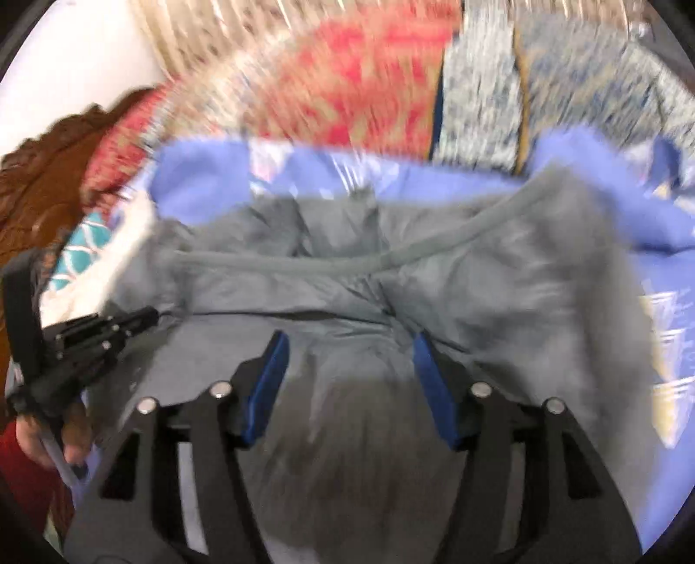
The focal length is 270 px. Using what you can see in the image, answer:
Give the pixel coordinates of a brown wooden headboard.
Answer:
[47,173]

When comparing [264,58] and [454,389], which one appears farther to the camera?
[264,58]

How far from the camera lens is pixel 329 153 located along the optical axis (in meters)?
0.27

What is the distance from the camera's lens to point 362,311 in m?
0.17

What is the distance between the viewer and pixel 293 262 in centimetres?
18.1

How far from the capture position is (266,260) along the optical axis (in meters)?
0.18

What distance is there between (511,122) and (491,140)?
2.9 centimetres

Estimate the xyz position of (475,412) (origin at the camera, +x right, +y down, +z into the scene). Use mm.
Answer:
(37, 41, 67)

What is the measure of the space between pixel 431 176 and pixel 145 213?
502 mm

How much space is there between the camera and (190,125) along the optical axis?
0.38 m

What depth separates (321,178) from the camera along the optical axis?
27.8cm

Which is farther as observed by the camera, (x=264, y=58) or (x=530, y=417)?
(x=264, y=58)

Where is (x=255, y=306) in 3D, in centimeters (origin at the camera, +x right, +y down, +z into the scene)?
(-6.9, 2.2, 18.2)

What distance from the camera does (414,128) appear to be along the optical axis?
9.02 inches

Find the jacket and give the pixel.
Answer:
(478, 277)

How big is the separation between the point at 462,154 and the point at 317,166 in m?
0.15

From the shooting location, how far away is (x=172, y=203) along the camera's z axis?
38.6 cm

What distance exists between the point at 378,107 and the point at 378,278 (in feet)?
0.63

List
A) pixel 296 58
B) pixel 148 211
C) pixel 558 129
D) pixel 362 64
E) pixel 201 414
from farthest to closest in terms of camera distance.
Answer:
pixel 148 211
pixel 296 58
pixel 362 64
pixel 558 129
pixel 201 414
